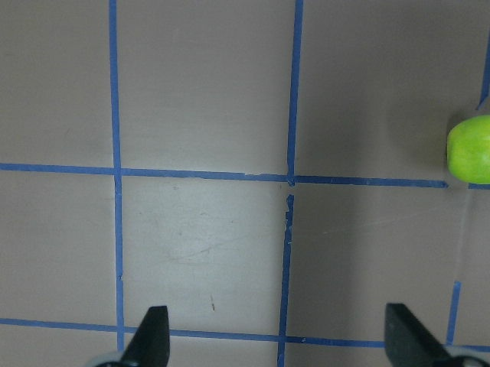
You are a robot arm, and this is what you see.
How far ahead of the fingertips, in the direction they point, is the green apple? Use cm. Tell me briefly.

About 26.1 centimetres along the axis.

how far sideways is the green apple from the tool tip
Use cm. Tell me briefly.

Estimate: 24.2 centimetres right.

